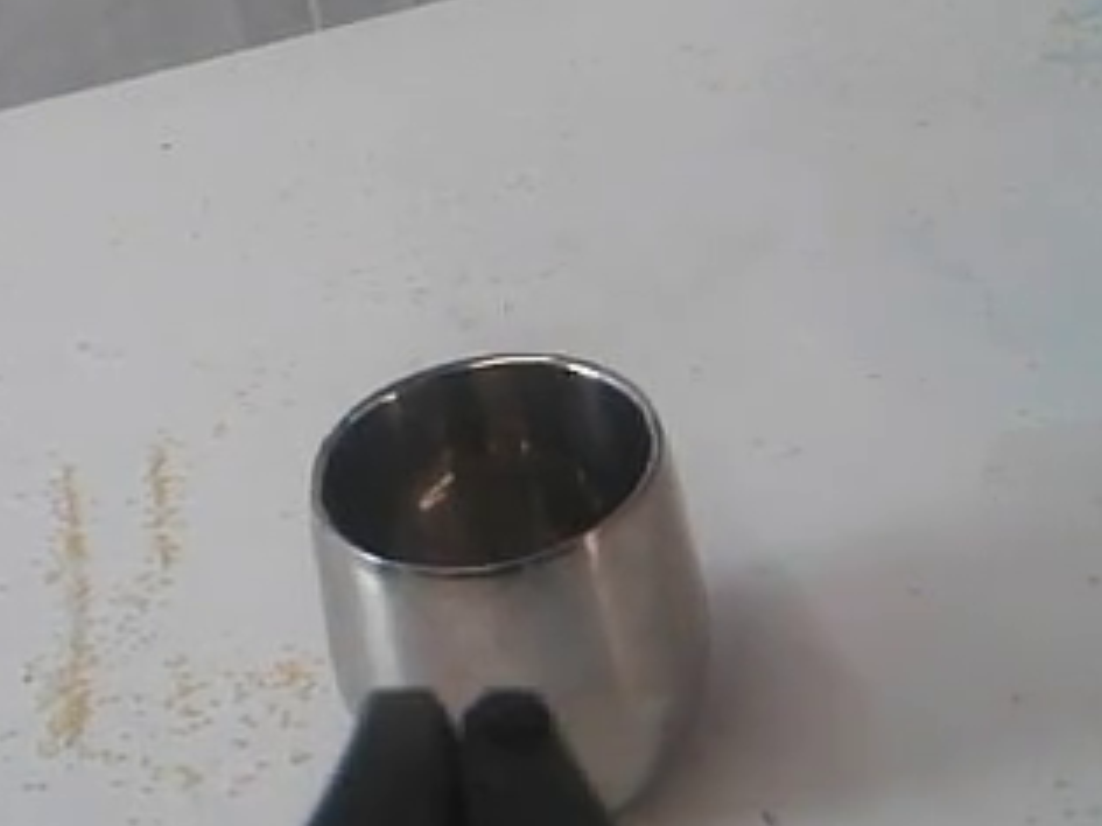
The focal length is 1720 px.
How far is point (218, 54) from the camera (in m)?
0.796
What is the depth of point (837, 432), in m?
0.422
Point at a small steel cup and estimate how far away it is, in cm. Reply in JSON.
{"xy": [463, 572], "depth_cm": 29.8}
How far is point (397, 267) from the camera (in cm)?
53.3
